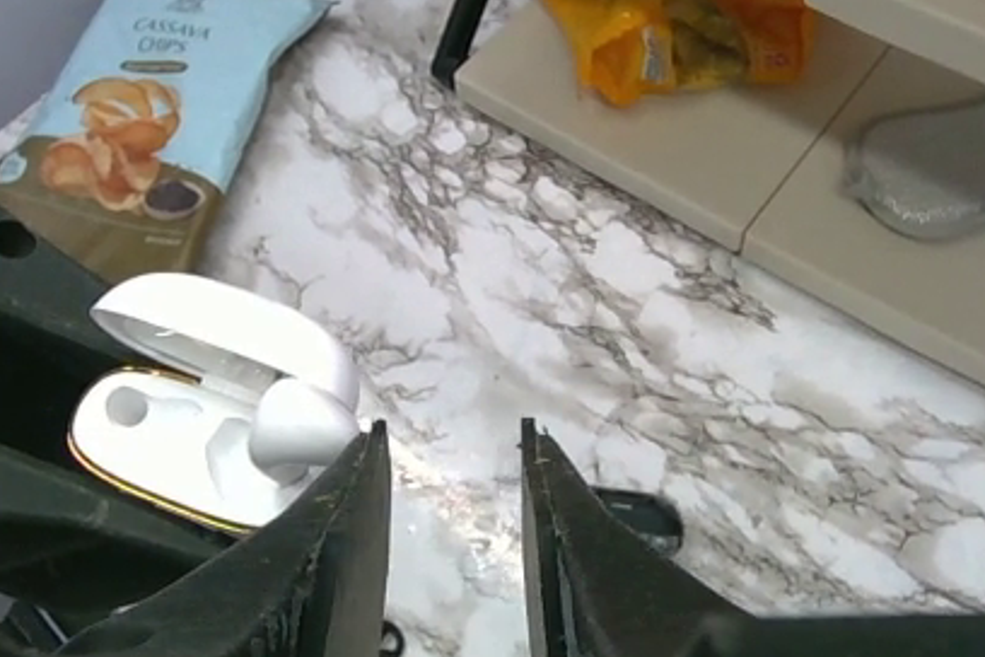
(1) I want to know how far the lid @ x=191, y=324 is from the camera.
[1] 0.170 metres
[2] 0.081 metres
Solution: [1]
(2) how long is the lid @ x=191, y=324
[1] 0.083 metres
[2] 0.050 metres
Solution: [2]
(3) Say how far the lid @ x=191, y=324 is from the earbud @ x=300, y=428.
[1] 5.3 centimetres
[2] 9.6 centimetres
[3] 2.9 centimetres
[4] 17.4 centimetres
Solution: [3]
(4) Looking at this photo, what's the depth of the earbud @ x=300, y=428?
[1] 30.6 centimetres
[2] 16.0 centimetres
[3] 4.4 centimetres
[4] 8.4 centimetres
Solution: [2]
